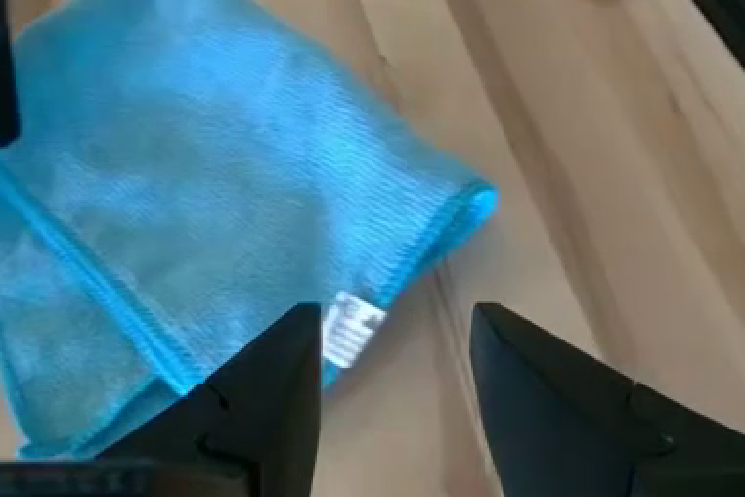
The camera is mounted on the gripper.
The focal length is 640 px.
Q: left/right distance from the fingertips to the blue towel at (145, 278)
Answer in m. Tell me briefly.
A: It's 0.081m left.
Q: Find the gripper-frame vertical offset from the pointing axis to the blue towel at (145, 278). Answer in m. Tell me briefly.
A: Move the gripper 0.037m down.
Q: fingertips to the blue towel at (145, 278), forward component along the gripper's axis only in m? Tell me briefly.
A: 0.102m or so.
